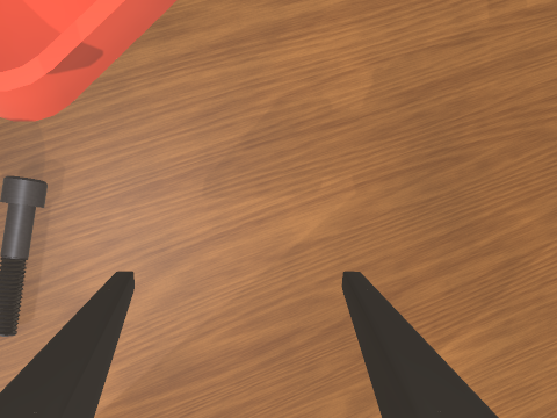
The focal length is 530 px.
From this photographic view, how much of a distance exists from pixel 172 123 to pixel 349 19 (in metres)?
0.093

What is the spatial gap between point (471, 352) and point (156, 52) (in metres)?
0.192

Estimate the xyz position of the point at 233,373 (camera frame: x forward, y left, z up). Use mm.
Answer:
(218, 19, -68)

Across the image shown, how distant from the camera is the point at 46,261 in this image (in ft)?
0.657

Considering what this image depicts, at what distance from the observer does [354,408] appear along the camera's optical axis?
23.1 cm

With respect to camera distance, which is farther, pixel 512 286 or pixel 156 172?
pixel 512 286

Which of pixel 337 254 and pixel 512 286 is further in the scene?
pixel 512 286

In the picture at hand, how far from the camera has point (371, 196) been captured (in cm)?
23.7

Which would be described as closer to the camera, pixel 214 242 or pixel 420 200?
pixel 214 242

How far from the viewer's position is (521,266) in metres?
0.255

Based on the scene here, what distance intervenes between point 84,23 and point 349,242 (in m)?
0.137

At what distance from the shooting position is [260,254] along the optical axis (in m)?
0.223

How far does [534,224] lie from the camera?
258 mm

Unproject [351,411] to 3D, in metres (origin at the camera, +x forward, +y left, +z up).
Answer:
(0.230, -0.031, -0.087)

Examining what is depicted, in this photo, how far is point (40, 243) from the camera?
200 millimetres

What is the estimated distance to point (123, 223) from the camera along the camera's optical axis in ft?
0.684

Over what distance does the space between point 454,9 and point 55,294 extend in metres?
0.216
